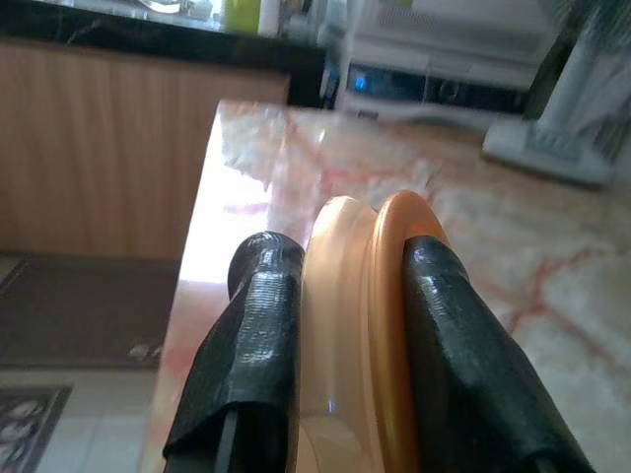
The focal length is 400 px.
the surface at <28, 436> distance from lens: 85.2 cm
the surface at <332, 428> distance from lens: 7.5 cm
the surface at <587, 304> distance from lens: 39.9 cm
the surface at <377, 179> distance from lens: 58.3 cm
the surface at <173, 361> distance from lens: 26.0 cm
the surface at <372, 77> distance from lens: 98.3 cm
